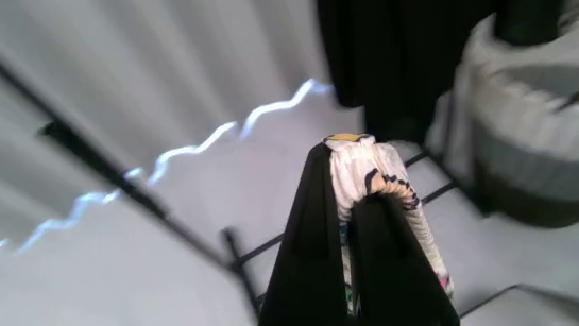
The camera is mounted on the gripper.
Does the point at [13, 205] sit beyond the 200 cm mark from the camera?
No

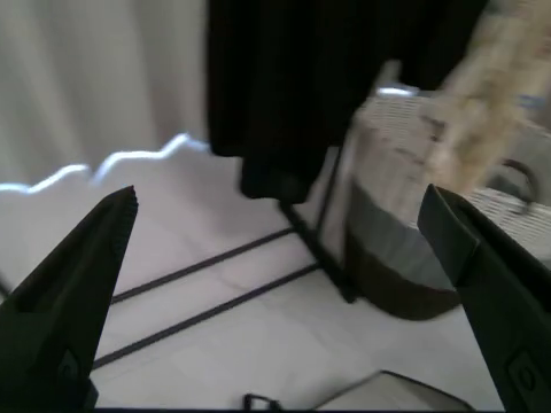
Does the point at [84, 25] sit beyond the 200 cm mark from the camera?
No

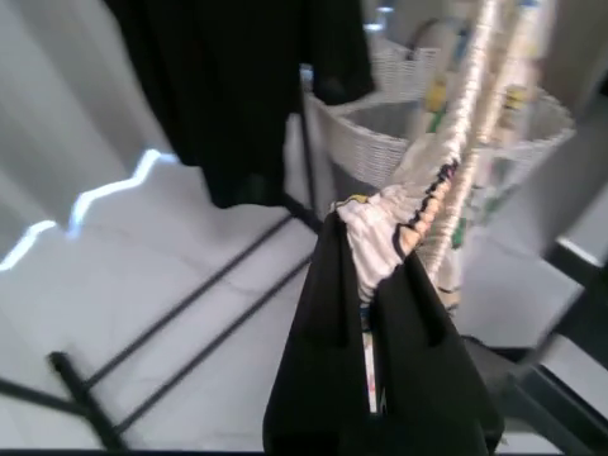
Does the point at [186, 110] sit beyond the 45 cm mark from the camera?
Yes

